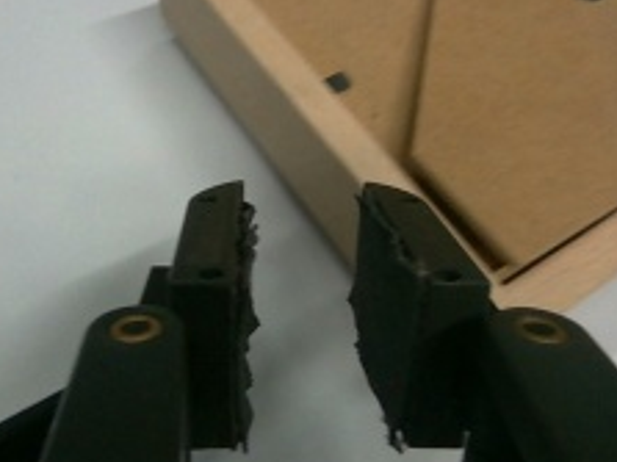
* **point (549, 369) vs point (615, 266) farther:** Point (615, 266).
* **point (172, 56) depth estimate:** 164 millimeters.
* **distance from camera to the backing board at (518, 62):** 141 millimeters.
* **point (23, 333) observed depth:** 119 millimeters.
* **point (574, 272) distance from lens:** 114 millimeters.
